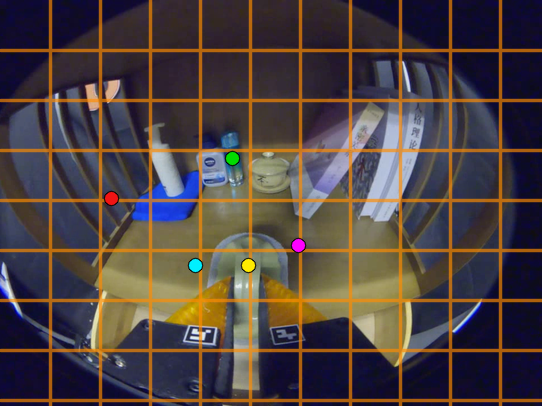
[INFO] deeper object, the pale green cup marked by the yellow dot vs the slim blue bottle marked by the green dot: The slim blue bottle
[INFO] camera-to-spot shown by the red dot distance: 9.8 inches
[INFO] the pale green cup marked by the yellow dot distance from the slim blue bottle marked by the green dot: 11.1 inches
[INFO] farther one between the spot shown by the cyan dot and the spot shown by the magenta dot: The spot shown by the magenta dot
